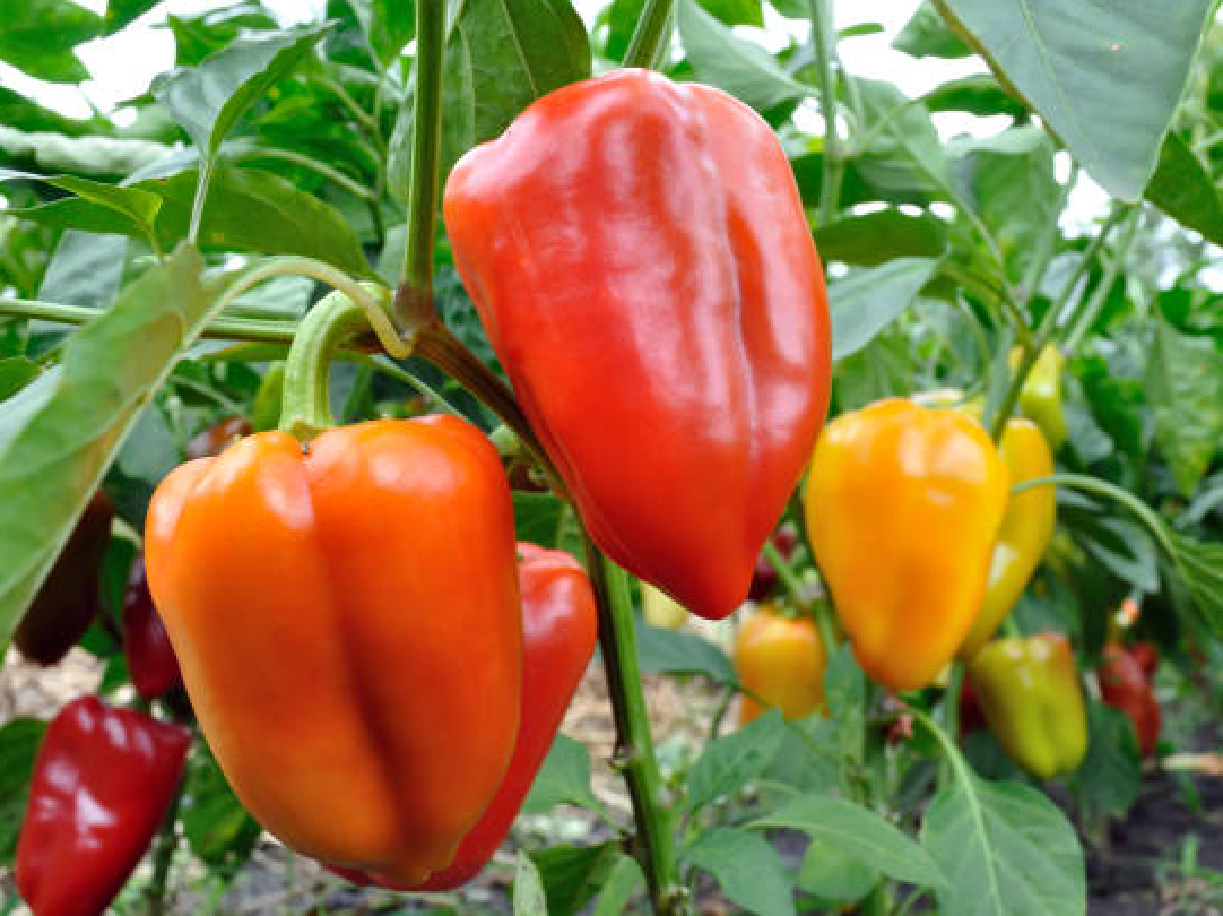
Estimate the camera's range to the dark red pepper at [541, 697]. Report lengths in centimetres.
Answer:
Roughly 47.3cm.
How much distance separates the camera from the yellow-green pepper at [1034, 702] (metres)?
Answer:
Estimated at 0.848m.
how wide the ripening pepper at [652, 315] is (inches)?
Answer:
I'd say 2.8in.
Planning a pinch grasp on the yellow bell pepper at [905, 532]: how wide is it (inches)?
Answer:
I'd say 2.4in.
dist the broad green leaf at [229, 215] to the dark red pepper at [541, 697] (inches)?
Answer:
~5.8in
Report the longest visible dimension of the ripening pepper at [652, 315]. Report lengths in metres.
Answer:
It comes to about 0.118m.
